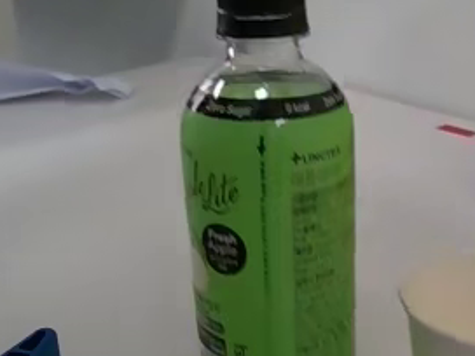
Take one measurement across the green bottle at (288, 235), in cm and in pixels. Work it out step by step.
True size ≈ 5.8 cm
Edge pixels: (191, 235), (353, 235)
Size in pixels = 353 - 191 = 162 px
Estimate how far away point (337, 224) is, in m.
0.240
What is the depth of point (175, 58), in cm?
116.9
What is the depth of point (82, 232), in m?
0.510
